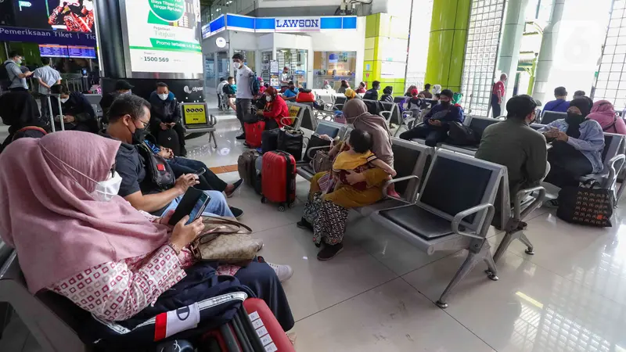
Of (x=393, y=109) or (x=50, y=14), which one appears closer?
(x=393, y=109)

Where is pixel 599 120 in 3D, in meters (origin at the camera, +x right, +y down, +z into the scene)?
(3.57, -0.70, 4.18)

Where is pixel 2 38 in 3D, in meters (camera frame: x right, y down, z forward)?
(-12.67, -5.61, 13.66)

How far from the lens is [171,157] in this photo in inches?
130

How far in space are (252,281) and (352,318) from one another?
839 millimetres

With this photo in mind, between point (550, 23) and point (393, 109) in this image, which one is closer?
point (393, 109)

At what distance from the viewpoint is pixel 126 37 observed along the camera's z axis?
5469 mm

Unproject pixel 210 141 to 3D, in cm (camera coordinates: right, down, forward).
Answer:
(-218, -73, 714)

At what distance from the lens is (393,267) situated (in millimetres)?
2715

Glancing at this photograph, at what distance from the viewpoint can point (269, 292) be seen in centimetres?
164

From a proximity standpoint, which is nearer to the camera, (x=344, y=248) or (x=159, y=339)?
(x=159, y=339)

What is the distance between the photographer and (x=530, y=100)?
8.79ft

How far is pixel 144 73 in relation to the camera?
5742 millimetres

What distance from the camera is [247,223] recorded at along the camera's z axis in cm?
338

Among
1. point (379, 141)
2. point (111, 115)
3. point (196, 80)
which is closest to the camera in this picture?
point (111, 115)

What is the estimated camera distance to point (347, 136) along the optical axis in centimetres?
361

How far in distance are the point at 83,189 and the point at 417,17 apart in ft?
54.4

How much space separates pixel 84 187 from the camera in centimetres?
121

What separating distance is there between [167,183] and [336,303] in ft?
5.22

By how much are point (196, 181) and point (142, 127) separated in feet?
1.78

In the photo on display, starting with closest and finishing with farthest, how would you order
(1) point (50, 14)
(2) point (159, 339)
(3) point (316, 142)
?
(2) point (159, 339) → (3) point (316, 142) → (1) point (50, 14)

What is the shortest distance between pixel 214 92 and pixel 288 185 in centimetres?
1822

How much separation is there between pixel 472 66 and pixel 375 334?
31.1 feet
